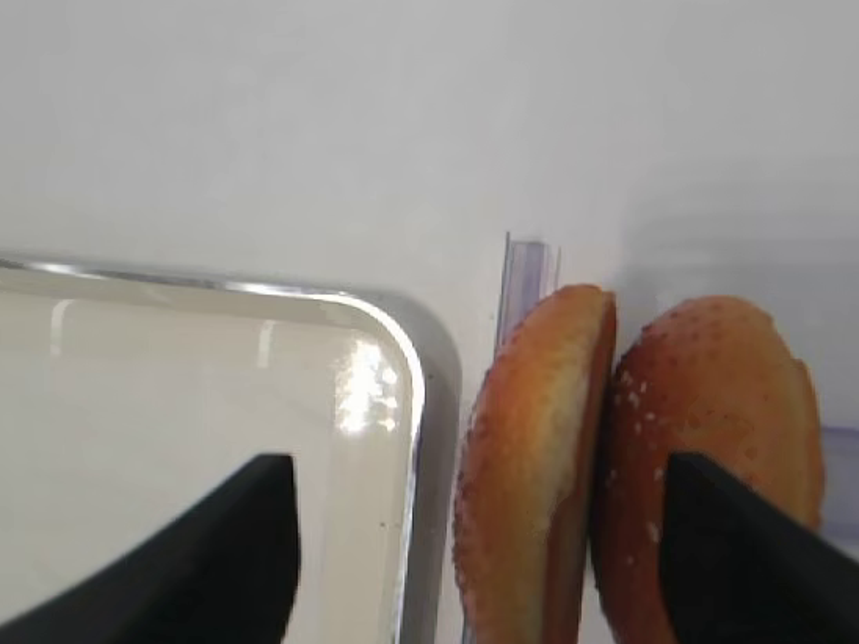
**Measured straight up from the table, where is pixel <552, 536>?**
around 4.0 in

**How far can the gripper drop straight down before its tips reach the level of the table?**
around 4.8 in

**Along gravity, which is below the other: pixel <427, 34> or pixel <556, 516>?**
pixel <427, 34>

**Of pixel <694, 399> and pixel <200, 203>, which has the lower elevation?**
pixel <200, 203>

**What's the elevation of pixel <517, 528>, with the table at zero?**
around 4.0 in

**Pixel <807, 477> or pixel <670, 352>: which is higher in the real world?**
pixel <807, 477>

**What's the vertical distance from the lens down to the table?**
around 9.5 in

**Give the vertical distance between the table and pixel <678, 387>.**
around 3.2 in

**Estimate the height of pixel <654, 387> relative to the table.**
around 3.0 in

